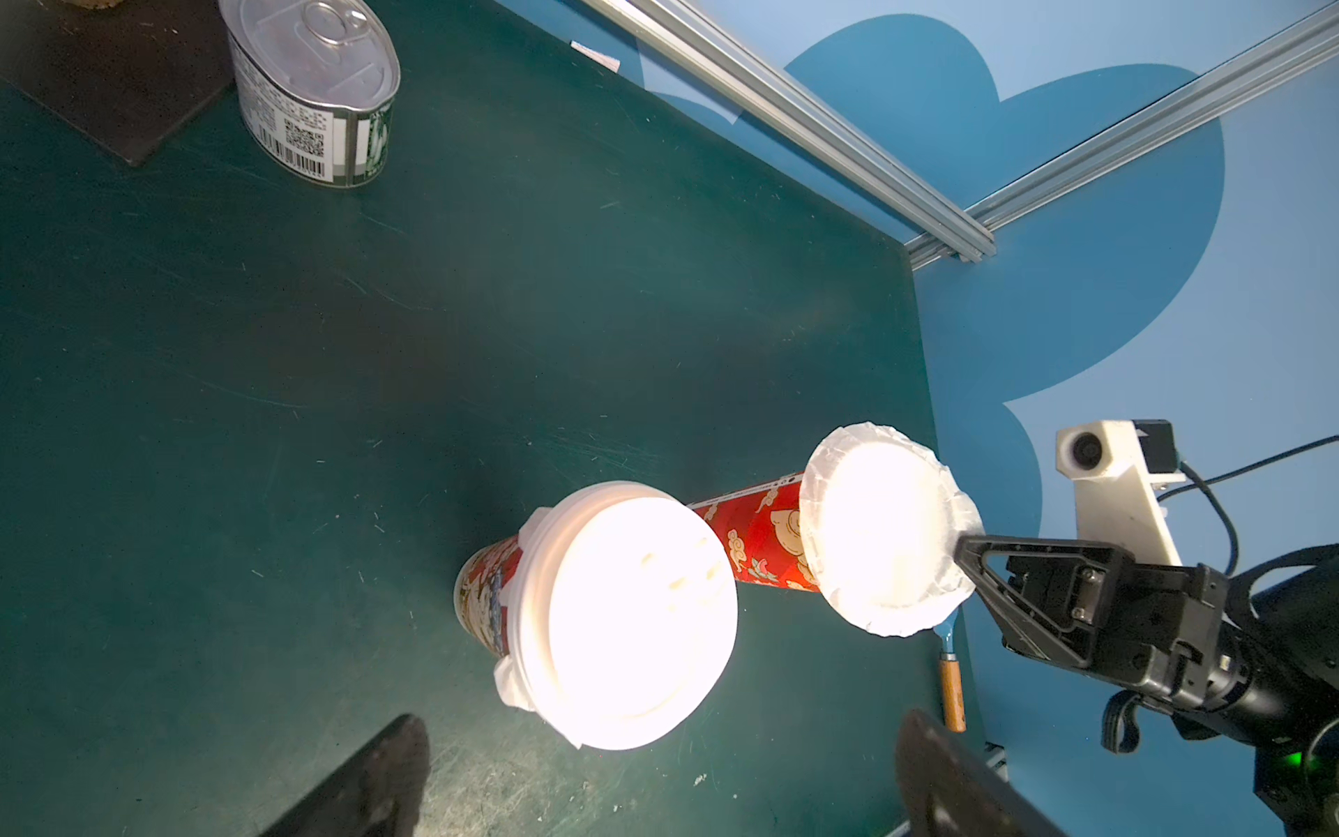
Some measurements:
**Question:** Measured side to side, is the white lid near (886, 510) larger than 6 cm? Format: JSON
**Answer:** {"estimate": true}

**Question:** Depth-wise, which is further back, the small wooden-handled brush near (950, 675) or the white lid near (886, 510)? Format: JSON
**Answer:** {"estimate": "small wooden-handled brush"}

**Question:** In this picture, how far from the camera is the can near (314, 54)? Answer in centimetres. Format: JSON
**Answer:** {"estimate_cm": 23.5}

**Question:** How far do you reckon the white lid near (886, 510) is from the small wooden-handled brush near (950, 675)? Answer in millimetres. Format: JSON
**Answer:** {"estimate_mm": 445}

